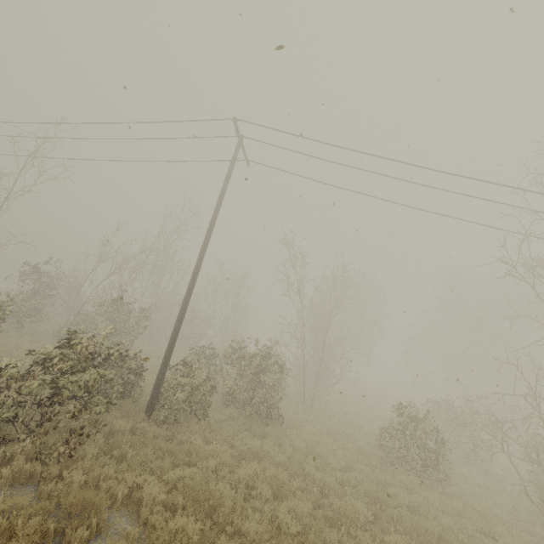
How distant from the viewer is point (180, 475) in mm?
6867

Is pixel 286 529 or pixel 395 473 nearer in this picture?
pixel 286 529

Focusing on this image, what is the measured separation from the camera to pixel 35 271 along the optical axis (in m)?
18.2

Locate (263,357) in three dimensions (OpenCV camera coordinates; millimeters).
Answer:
(-441, 4220, 13438)

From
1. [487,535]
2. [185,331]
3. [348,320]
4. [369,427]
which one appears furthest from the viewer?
[348,320]

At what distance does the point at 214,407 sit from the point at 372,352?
3156cm

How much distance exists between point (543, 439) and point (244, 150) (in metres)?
17.5

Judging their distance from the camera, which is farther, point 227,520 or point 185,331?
point 185,331

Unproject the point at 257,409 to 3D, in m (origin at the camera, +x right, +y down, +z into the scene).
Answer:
(-0.72, 6.63, 13.13)

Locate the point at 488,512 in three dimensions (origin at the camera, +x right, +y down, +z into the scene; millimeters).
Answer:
(7344, 8152, 9234)

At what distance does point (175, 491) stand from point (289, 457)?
425 cm

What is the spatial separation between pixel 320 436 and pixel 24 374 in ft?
39.7

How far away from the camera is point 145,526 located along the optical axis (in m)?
5.44

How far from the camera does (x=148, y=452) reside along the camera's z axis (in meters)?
7.12

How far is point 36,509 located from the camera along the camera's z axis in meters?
4.58

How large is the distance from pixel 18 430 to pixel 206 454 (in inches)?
191

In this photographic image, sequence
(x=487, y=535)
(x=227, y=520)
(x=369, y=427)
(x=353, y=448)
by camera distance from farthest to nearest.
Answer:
(x=369, y=427), (x=353, y=448), (x=487, y=535), (x=227, y=520)

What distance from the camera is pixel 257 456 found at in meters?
9.12

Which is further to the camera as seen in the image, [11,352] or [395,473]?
[11,352]

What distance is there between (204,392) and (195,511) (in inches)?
207

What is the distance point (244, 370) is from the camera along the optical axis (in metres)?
13.3

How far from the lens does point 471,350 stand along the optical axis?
26.5 meters

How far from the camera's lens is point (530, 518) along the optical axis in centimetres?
983
